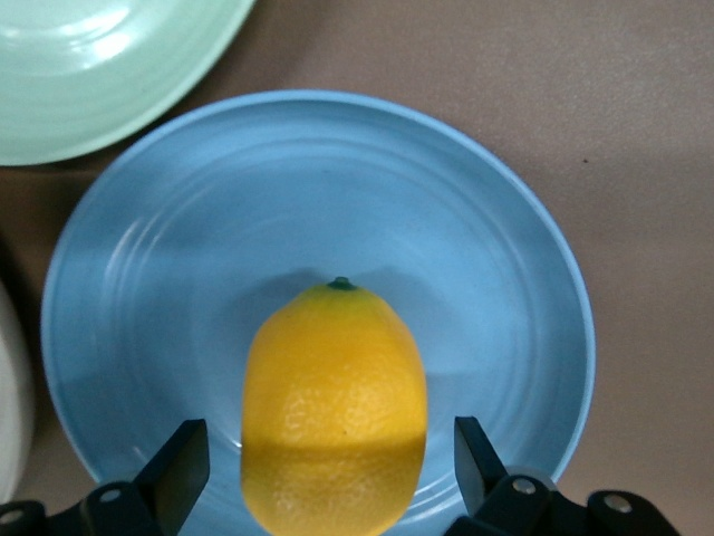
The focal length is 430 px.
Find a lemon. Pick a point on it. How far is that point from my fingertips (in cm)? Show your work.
Where the fingertips would meet: at (331, 427), depth ≈ 16.4 cm
Lemon: at (335, 391), depth ≈ 11.8 cm
Ahead = object depth - fingertip depth = 11.8 - 16.4 = -4.6 cm
Right of the fingertips ≈ 0.4 cm
Down from the fingertips ≈ -2.6 cm
Total distance = sqrt(ahead^2 + right^2 + down^2) = sqrt((-4.6)^2 + 0.4^2 + (-2.6)^2) = 5.3 cm
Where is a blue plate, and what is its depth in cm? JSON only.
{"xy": [335, 178], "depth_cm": 14.7}
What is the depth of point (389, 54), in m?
0.14
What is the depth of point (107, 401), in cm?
16.6
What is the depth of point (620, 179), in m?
0.15
